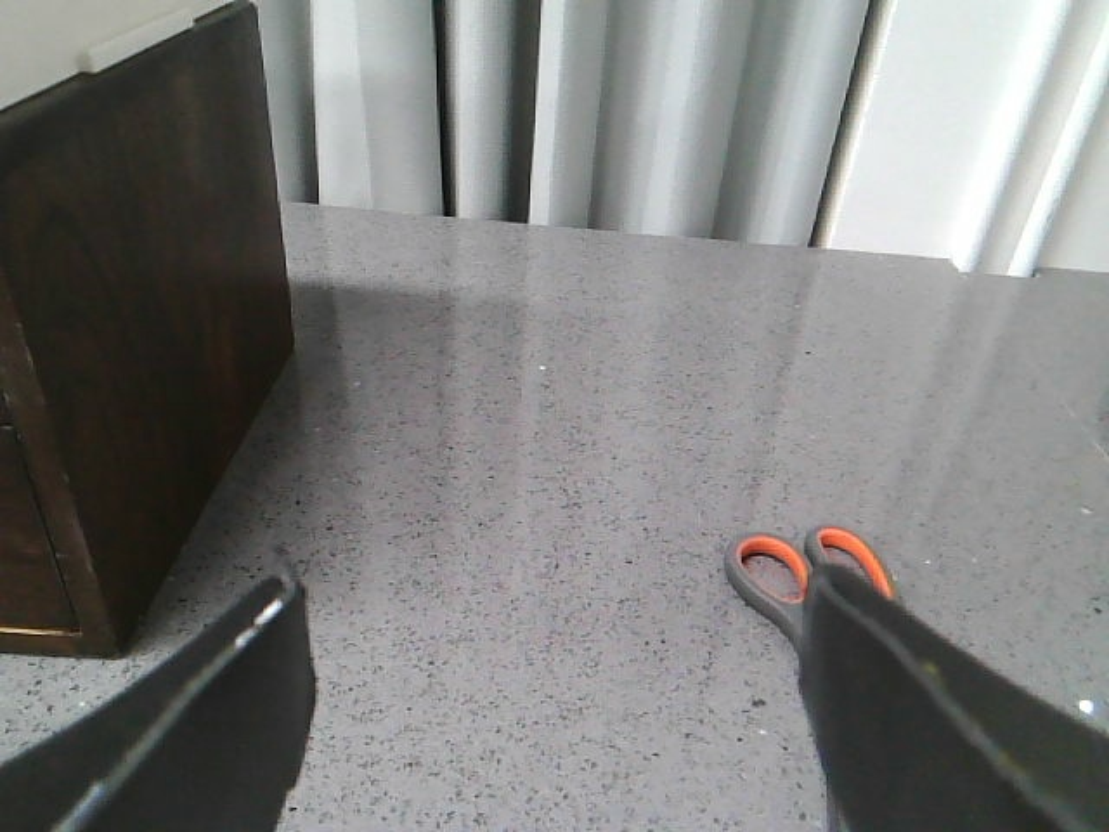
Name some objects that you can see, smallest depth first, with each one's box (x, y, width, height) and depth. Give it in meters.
dark brown wooden cabinet: [0, 2, 293, 653]; 0.333 m
gray and orange scissors: [724, 527, 172, 305]; 0.378 m

